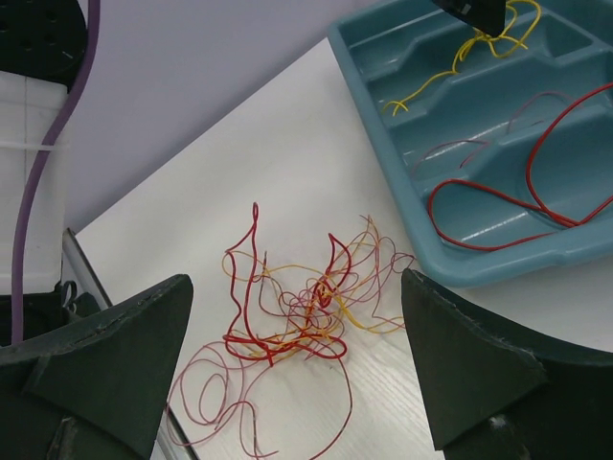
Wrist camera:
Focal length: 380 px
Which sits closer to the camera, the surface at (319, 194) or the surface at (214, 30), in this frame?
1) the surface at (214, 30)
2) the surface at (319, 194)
2)
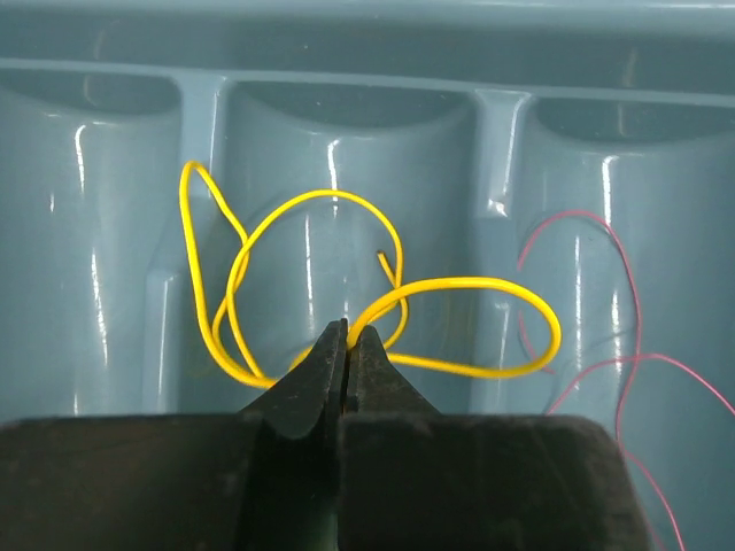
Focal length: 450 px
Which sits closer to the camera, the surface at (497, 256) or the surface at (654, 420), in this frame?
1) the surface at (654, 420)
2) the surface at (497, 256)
2)
